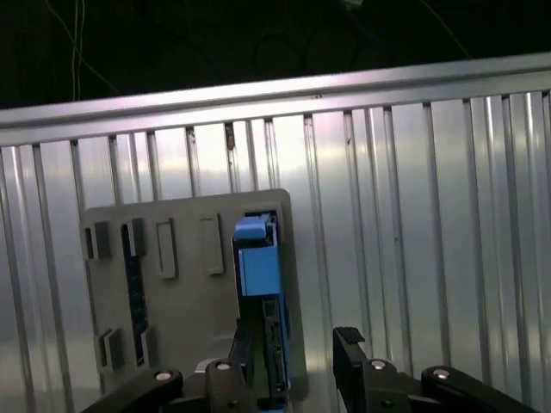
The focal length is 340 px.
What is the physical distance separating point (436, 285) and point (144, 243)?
0.299 m

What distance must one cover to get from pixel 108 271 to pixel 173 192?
0.104m

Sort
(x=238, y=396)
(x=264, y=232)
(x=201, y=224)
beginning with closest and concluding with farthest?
(x=238, y=396) < (x=264, y=232) < (x=201, y=224)

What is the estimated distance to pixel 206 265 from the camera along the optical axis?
0.333 meters

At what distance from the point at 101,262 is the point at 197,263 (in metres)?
0.099

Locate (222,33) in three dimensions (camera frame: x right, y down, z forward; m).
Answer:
(-0.170, -0.592, 1.138)

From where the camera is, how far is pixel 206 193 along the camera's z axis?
34.7 centimetres

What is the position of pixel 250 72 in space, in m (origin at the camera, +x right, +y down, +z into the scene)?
(-0.078, -0.461, 1.140)

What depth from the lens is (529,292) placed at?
34.7 centimetres

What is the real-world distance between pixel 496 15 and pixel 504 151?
43.48 inches

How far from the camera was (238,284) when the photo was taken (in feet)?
0.624

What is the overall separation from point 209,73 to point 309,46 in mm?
346

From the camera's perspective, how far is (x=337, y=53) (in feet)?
3.714

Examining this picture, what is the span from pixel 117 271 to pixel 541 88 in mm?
463

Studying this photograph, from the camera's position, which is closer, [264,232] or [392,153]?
[264,232]

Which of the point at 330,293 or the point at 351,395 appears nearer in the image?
the point at 351,395

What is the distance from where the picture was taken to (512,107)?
34.0cm

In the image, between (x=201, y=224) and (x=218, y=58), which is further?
(x=218, y=58)

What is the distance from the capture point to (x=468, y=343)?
0.349m

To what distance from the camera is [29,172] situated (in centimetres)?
34.8

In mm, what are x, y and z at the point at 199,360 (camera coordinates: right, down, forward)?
(-76, 153, 347)

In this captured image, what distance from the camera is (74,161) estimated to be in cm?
35.0

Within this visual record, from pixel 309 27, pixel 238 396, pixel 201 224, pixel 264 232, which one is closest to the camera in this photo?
pixel 238 396
